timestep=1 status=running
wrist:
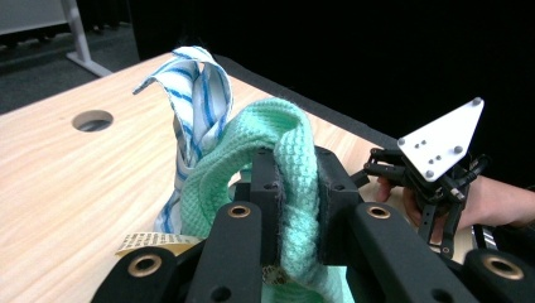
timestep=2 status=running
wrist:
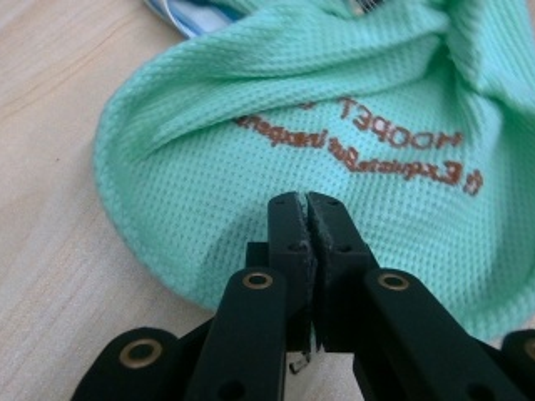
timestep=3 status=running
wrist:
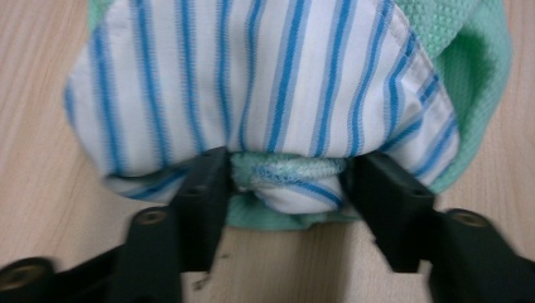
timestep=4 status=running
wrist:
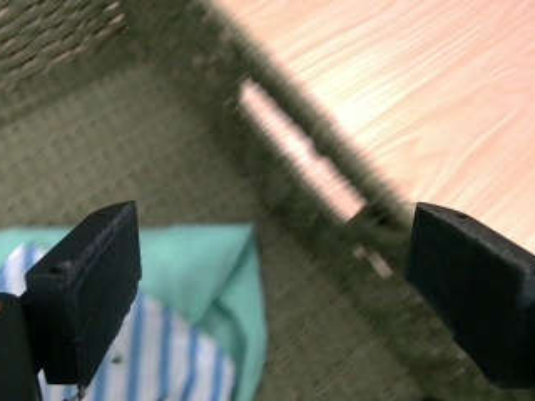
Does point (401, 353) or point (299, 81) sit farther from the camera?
point (299, 81)

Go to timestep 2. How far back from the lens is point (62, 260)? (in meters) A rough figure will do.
0.11

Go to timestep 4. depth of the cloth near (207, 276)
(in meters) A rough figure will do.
0.19

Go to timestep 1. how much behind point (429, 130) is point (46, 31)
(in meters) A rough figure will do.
1.45

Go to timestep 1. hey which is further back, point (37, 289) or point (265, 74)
point (265, 74)

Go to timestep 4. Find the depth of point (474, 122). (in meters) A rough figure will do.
0.29

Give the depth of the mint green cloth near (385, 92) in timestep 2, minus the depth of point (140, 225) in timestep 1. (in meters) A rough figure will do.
-0.17

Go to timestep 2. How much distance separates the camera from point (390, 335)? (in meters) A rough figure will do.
0.06

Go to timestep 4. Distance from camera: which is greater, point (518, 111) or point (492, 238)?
point (518, 111)

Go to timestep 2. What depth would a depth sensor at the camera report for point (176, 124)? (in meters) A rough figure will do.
0.10

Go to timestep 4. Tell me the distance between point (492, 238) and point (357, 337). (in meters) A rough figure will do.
0.16

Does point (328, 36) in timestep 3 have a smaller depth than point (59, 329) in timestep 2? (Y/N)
Y

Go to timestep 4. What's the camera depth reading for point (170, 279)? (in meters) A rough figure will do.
0.18

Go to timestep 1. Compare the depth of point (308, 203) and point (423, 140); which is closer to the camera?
point (308, 203)

